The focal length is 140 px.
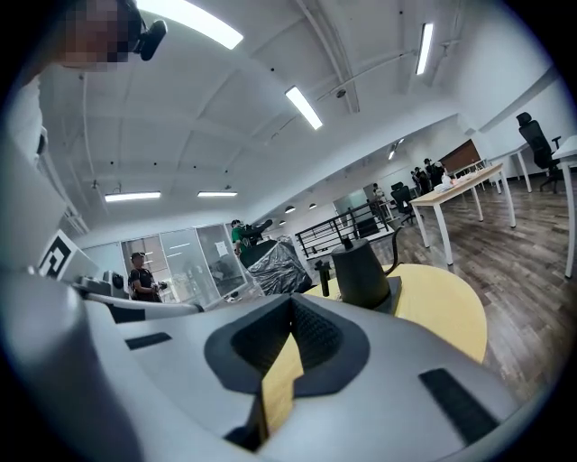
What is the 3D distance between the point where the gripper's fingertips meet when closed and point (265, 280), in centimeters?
112.6

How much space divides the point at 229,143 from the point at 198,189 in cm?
218.4

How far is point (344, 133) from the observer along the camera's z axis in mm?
3377

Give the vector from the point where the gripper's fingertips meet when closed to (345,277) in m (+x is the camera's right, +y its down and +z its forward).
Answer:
(0.157, 0.077, 0.225)

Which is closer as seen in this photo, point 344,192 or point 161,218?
point 161,218

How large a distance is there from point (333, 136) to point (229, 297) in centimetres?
587.4

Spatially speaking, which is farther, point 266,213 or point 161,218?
point 266,213

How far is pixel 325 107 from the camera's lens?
2.814 metres

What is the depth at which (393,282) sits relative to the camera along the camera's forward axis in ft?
1.077

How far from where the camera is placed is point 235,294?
386.1 cm

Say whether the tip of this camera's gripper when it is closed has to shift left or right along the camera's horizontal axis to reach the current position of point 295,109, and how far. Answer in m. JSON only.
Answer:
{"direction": "right", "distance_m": 0.174}

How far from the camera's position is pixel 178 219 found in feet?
12.627

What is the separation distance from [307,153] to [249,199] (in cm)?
310.4

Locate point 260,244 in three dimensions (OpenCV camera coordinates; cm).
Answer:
(-29.0, 16.0, 135.2)

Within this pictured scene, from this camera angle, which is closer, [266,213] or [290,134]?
[290,134]

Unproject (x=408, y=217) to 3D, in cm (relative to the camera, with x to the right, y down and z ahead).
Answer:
(366.7, -34.3, 335.8)

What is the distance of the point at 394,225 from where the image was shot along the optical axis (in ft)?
12.262

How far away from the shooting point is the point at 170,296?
2901 mm

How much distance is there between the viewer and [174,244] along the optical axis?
3.518 metres

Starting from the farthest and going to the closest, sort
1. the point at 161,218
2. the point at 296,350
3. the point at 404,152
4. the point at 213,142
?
the point at 404,152 → the point at 161,218 → the point at 213,142 → the point at 296,350

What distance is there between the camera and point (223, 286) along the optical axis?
161.08 inches

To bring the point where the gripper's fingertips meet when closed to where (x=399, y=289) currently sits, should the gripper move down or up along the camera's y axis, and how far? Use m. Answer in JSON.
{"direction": "down", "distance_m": 0.121}

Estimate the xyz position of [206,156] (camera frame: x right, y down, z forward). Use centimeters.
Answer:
(-234.3, -205.3, 329.1)

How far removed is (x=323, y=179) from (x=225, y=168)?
323.2cm

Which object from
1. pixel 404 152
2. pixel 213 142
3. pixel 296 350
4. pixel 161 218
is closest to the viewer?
pixel 296 350

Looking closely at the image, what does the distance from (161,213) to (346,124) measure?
642.6 centimetres

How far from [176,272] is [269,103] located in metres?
5.176
